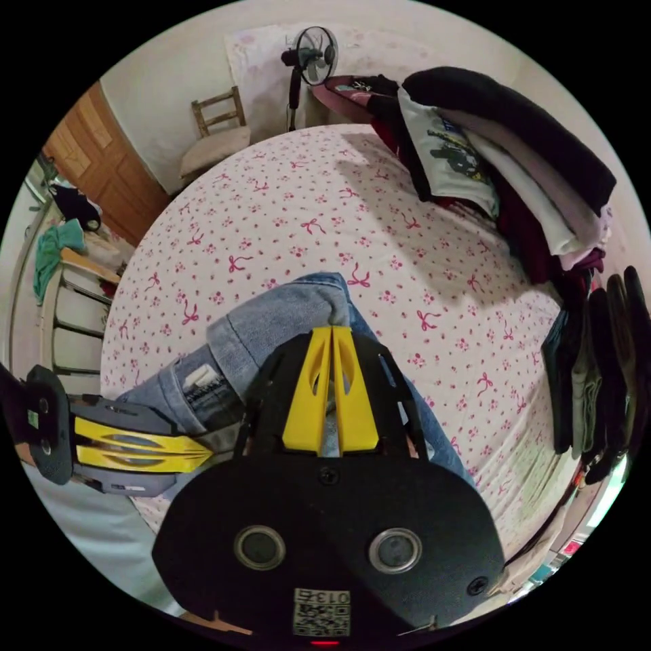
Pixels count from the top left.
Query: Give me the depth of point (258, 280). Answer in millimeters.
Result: 234
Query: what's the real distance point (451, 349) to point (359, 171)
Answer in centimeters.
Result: 35.5
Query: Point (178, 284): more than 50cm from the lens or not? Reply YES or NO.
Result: NO
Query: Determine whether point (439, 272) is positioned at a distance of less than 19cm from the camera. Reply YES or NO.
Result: NO
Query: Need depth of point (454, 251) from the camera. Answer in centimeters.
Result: 25.8
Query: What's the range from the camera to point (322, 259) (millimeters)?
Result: 244
